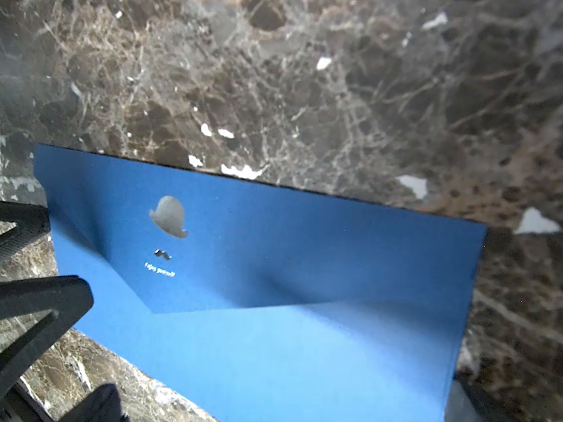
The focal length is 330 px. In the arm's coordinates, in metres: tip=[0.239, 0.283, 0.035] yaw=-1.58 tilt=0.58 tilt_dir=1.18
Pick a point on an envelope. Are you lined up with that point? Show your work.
Envelope: pixel (276, 312)
Where the gripper would land: (322, 347)
Gap right in the picture ≈ -0.018 m
Gap up in the picture ≈ 0.007 m
Picture right, in the arm's axes = (cos(yaw), sin(yaw)) = (cos(-1.58), sin(-1.58)) = (-0.009, -1.000)
Picture up, in the arm's axes = (-sin(yaw), cos(yaw)) = (1.000, -0.009)
Move = gap right * picture right + gap up * picture up = -0.018 * (-0.009, -1.000) + 0.007 * (1.000, -0.009) = (0.007, 0.018) m
Target = tip + move = (0.239, 0.283) + (0.007, 0.018) = (0.246, 0.301) m
Length of the move = sqrt(0.007^2 + 0.018^2) = 0.019 m
Lined up (within 0.02 m)? 0.019 < 0.02, so yes
